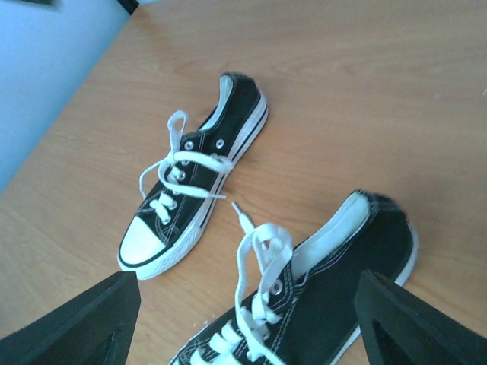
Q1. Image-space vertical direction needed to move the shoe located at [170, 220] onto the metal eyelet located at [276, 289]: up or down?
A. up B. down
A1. B

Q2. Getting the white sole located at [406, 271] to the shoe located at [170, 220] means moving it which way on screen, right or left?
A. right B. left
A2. B

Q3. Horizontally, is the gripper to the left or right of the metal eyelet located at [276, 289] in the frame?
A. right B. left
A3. B

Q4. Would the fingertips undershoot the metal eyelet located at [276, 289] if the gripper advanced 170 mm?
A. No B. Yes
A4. A

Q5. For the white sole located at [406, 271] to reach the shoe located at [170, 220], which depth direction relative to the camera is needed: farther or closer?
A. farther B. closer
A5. A

